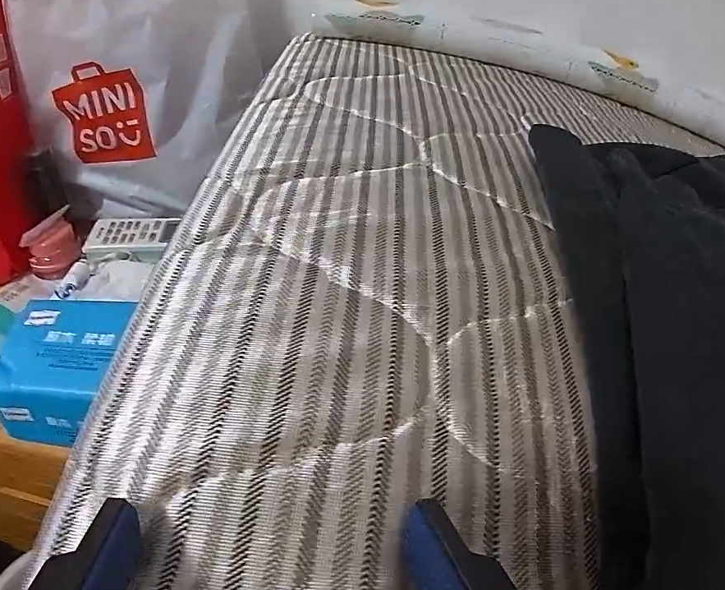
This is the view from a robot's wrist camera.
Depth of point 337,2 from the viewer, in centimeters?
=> 41.1 cm.
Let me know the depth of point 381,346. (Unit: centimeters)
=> 15.7 cm.
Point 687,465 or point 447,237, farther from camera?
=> Point 447,237.
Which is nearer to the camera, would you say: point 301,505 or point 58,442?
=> Point 301,505.
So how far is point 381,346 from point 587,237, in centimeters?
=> 10.5 cm.
